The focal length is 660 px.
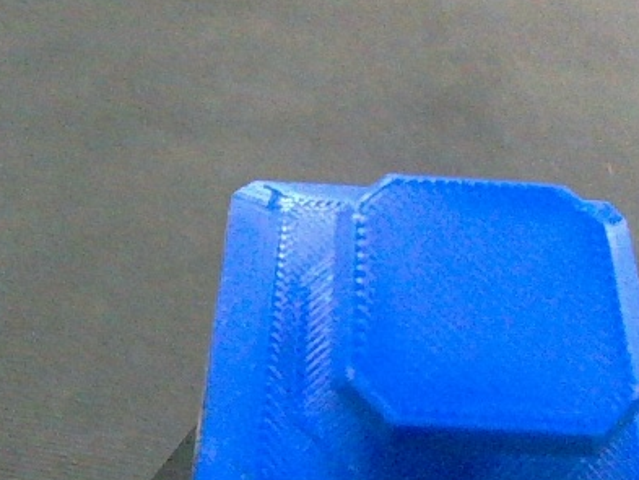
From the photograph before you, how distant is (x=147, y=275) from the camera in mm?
367

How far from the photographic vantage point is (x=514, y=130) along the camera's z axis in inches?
21.67

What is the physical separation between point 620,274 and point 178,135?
0.450 m

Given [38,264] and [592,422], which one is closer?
[592,422]

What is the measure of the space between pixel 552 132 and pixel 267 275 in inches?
21.36

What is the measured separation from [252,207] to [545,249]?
30mm

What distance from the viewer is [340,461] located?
0.204 ft

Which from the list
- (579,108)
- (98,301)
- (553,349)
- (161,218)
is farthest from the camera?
(579,108)

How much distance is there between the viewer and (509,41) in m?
0.706

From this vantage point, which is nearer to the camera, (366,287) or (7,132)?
(366,287)

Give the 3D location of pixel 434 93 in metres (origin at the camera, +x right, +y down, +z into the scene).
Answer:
(0.102, -0.129, 0.588)

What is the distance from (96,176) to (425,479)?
16.17 inches

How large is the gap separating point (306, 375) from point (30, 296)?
32.2cm

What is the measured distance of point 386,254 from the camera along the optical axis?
0.202 feet

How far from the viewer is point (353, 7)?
0.728m

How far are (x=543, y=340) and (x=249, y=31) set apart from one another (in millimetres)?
625

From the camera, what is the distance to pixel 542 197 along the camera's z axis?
68 mm

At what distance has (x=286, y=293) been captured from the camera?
0.204 ft

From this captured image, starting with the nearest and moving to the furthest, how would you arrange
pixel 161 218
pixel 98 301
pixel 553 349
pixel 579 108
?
pixel 553 349 → pixel 98 301 → pixel 161 218 → pixel 579 108

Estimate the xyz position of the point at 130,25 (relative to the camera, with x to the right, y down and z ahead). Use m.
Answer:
(-0.174, -0.198, 0.626)

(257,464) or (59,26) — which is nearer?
(257,464)

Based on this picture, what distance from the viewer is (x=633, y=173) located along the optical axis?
520mm

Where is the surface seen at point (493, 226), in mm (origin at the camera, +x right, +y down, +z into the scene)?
(18, -1, 66)
